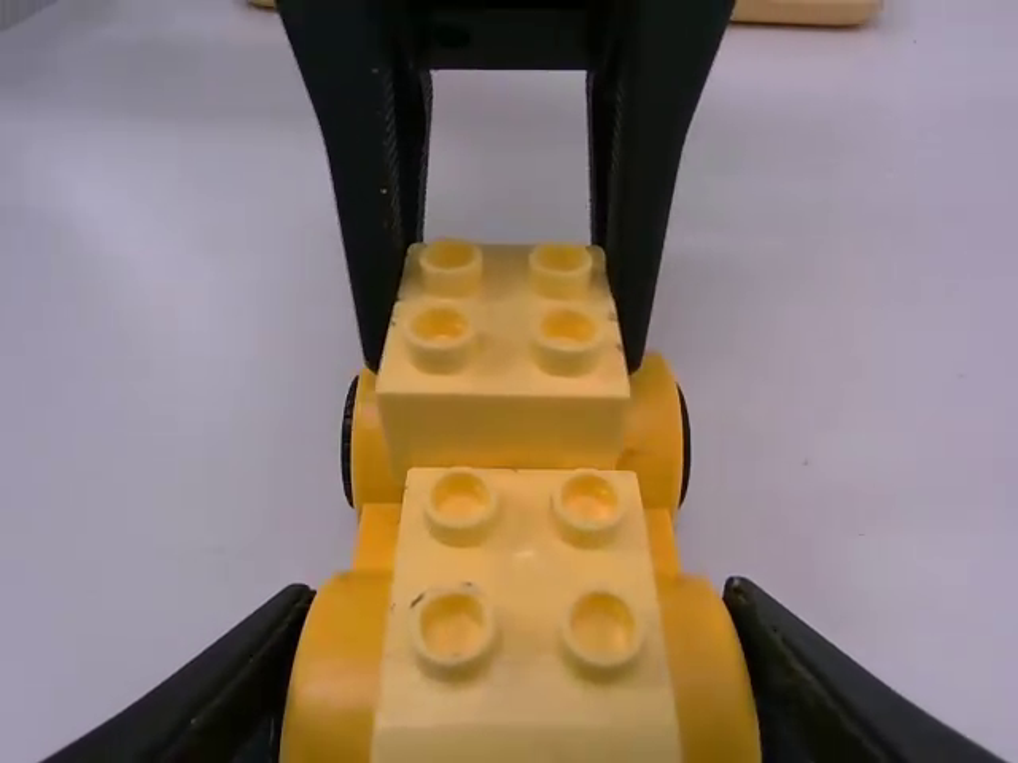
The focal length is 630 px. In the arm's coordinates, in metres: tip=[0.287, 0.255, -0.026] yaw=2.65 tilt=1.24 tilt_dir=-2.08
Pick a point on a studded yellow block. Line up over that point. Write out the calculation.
Studded yellow block: pixel (506, 420)
Where the gripper would land: (515, 617)
Error right in the picture ≈ -0.002 m
Error up in the picture ≈ 0.015 m
Picture right, in the arm's axes = (cos(yaw), sin(yaw)) = (cos(2.65), sin(2.65)) = (-0.882, 0.472)
Picture up, in the arm's axes = (-sin(yaw), cos(yaw)) = (-0.472, -0.882)
Move = error right × picture right + error up × picture up = -0.002 × (-0.882, 0.472) + 0.015 × (-0.472, -0.882) = (-0.005, -0.014) m
New position = tip + move = (0.287, 0.255) + (-0.005, -0.014) = (0.282, 0.241) m
Length of the move = √((-0.005)² + (-0.014)²) = 0.015 m
Lined up before the move (within 0.02 m)? 0.015 < 0.02, so yes
